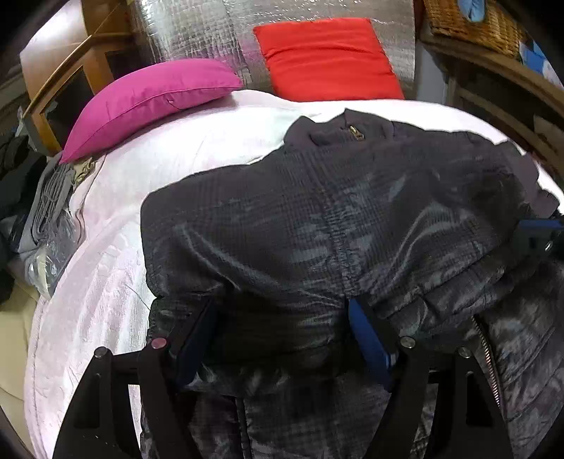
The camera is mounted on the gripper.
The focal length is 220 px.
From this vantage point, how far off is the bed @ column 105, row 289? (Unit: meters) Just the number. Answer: 0.194
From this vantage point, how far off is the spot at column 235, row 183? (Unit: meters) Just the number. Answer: 0.164
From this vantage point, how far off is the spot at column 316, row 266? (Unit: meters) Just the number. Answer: 0.121
